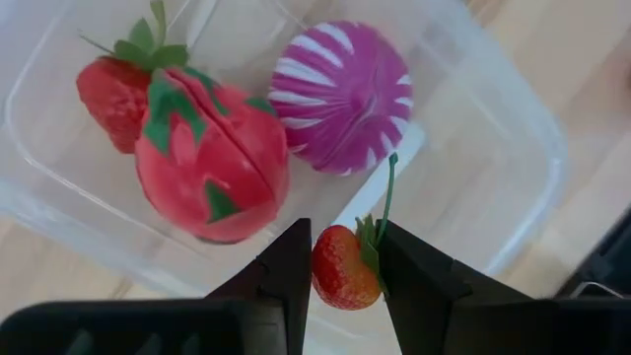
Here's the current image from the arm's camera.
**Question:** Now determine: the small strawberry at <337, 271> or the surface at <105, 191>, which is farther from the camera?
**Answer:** the surface at <105, 191>

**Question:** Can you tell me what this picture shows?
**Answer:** A black gripper holds a strawberry over a clear plastic container that has another strawberry, a red and green toy-like fruit and a round purple and white object in it.

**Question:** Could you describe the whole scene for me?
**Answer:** A see-through plastic container sits on a light wood-look surface, holding a strawberry, a red fruit-like object with green patches, a round purple object with white streaks and a white utensil-like piece. In front of it, the black fingers of a gripper are holding another strawberry with a green stem. Part of a dark object is also visible at the right edge.

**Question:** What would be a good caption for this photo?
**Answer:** A robotic gripper holding a strawberry above a clear container of colorful produce-like items.

